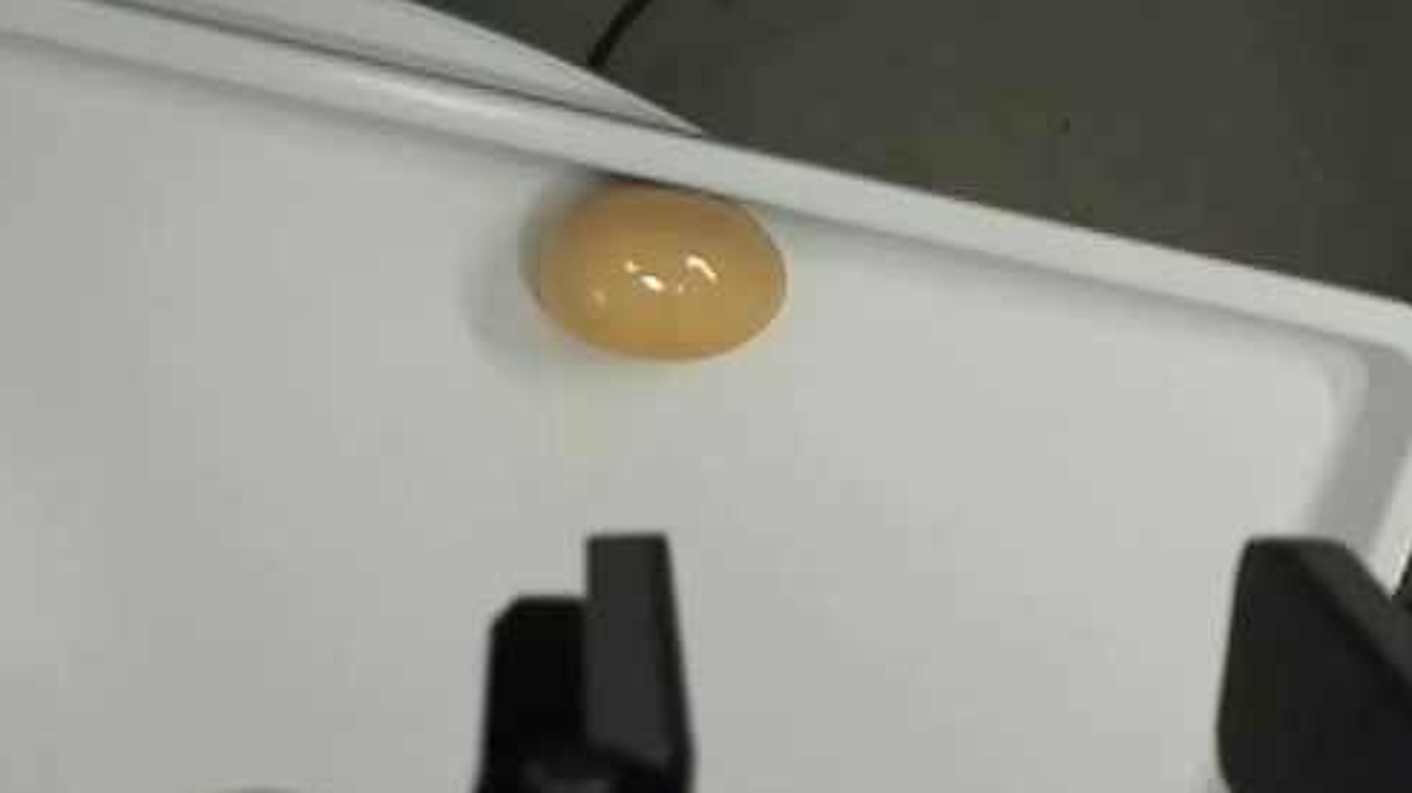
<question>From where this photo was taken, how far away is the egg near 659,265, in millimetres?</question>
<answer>~535 millimetres</answer>
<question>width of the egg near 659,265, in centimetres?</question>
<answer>~4.4 centimetres</answer>
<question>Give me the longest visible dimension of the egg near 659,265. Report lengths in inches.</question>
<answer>~2.6 inches</answer>
